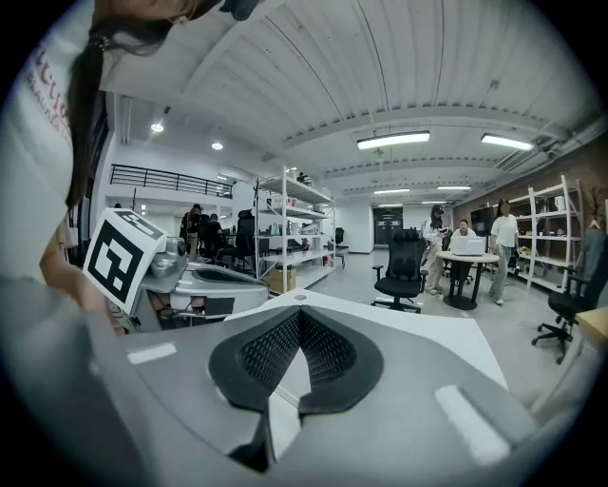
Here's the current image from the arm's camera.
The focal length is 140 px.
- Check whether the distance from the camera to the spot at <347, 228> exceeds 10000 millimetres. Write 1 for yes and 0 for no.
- 0
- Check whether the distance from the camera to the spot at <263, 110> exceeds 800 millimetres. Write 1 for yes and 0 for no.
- 1
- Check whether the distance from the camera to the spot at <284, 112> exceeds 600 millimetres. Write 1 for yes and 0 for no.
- 1
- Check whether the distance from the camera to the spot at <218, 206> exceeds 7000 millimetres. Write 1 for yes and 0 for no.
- 0
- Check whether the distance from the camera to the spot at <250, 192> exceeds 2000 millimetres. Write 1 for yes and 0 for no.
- 1
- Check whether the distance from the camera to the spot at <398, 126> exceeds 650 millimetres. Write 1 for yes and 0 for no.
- 1
